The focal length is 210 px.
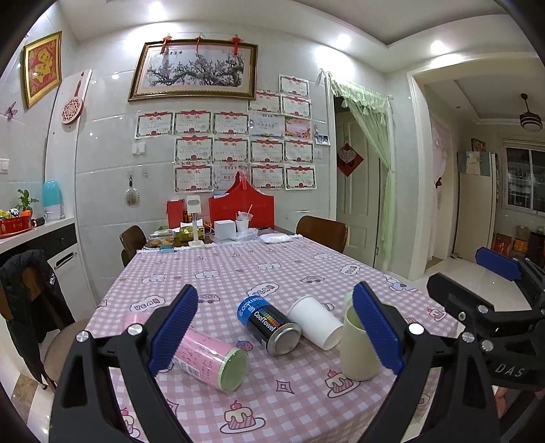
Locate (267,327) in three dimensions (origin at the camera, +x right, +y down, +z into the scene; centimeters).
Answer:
(-0.9, 14.9, 29.2)

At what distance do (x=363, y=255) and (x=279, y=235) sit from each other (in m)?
1.850

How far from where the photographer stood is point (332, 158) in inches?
68.30

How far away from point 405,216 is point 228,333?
2338mm

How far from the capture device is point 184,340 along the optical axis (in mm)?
239

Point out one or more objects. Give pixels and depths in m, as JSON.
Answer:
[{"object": "pink canister", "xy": [204, 357], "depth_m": 0.215}, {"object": "cup", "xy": [357, 351], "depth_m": 0.212}]

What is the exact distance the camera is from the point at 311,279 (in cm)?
59.0

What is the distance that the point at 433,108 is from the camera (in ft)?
5.858

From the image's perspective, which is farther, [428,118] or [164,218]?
[428,118]

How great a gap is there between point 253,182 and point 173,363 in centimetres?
137.2

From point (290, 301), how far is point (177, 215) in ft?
3.277

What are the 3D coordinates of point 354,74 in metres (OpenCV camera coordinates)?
(0.868, -1.653, 1.689)

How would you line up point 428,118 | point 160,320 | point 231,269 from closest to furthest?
1. point 160,320
2. point 231,269
3. point 428,118

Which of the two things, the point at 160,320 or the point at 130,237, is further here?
the point at 130,237

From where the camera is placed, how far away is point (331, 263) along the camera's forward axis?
0.714 m

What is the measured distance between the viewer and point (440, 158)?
1.927 m

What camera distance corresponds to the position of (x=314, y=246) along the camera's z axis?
0.925 meters

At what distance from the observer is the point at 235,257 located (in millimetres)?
787
